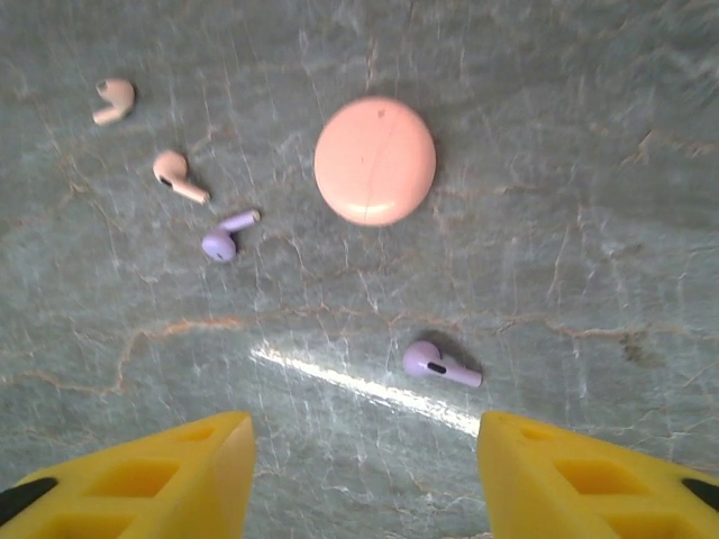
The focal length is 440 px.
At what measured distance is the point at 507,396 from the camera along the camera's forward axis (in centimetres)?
18.0

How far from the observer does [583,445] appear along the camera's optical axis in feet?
0.238

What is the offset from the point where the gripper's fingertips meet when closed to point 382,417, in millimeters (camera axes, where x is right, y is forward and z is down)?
(8, 109, 35)

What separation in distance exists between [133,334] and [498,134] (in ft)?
0.736

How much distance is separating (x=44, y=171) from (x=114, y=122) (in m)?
0.066

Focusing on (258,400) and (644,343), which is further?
(258,400)

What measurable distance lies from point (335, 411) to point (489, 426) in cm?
13.7

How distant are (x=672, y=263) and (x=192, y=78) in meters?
0.224

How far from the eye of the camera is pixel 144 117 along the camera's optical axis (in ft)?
0.757

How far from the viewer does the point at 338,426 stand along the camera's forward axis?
8.33 inches

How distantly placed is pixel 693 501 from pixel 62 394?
33.7cm

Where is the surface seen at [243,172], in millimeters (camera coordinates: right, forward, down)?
(-59, 213, -45)

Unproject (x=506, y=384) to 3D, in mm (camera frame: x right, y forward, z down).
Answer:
(58, 180, 49)

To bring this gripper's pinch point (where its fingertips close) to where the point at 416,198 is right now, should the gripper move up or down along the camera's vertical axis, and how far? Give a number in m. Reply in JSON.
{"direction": "up", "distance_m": 0.061}

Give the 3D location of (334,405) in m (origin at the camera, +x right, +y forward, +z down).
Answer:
(-0.014, 0.211, 0.067)

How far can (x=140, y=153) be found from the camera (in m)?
0.235

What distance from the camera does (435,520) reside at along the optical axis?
199 mm

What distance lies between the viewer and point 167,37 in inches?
8.61

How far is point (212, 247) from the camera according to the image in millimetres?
212

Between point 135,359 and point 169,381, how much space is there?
0.027 metres

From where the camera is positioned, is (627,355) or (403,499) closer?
(627,355)

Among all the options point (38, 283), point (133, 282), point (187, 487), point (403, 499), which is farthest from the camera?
point (38, 283)

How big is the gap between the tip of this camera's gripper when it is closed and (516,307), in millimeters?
103

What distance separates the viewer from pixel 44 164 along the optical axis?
0.866 ft

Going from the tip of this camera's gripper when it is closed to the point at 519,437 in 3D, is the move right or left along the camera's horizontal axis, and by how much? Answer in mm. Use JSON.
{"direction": "right", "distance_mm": 27}

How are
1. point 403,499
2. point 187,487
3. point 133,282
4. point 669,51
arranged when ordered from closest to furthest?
1. point 187,487
2. point 669,51
3. point 403,499
4. point 133,282

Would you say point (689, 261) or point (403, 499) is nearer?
point (689, 261)
